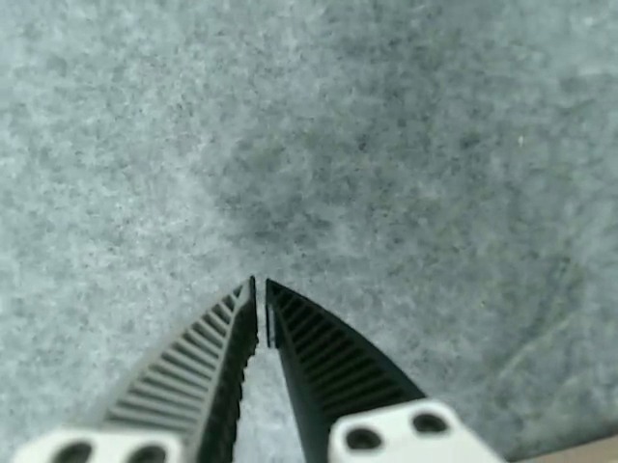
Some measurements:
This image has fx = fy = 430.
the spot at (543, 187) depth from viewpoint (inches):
5
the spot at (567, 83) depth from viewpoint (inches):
5
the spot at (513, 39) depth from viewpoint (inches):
4
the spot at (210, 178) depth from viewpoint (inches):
5
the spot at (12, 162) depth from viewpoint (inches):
5
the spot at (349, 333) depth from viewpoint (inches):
4
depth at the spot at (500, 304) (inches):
5
